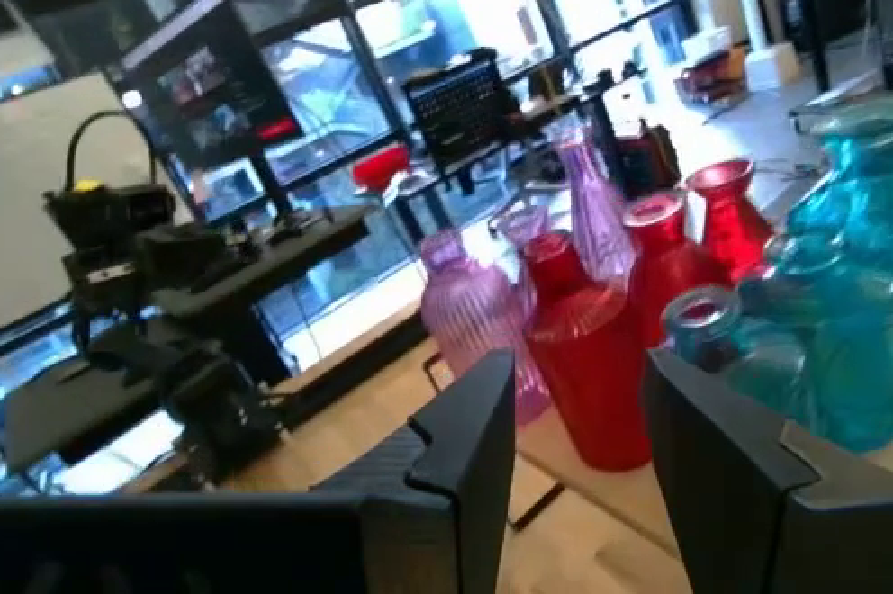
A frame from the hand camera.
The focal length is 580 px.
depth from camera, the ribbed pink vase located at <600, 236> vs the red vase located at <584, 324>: farther
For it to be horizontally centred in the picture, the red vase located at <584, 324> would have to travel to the left.
